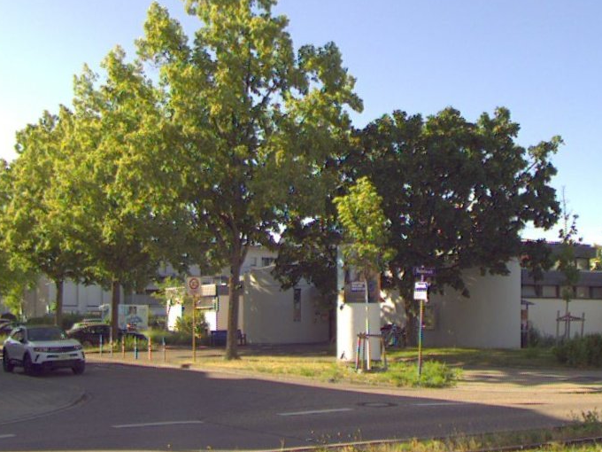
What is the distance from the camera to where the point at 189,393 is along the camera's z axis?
714 inches

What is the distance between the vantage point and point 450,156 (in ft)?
98.9

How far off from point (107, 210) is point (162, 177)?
37.4 feet

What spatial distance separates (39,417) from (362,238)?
13418 mm

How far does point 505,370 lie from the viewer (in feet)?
80.3

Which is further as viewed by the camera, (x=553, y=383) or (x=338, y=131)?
(x=338, y=131)

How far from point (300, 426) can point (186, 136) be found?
17457 mm

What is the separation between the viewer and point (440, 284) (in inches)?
1541

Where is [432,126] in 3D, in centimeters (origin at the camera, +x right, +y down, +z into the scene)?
(479, -349, 3292)

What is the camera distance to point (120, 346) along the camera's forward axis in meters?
41.3

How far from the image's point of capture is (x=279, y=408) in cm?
1459

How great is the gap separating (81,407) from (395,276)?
70.0 ft

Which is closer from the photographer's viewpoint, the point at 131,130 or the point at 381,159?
the point at 131,130

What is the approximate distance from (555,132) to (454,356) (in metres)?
10.5

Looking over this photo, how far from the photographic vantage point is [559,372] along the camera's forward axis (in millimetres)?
23902

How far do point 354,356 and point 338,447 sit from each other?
49.8 ft

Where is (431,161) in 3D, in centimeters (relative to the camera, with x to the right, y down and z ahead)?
(446, -208, 3062)

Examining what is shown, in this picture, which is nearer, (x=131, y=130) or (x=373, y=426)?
(x=373, y=426)

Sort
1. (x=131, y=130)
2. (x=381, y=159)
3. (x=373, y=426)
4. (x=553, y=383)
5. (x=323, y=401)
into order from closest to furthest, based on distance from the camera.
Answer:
(x=373, y=426) → (x=323, y=401) → (x=553, y=383) → (x=131, y=130) → (x=381, y=159)

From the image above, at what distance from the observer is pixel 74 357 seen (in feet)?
87.2

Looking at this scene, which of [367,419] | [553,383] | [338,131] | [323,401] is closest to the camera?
[367,419]

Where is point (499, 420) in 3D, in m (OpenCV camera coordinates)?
(2.94, 2.78, 12.95)

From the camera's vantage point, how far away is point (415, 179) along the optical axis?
30.5 m
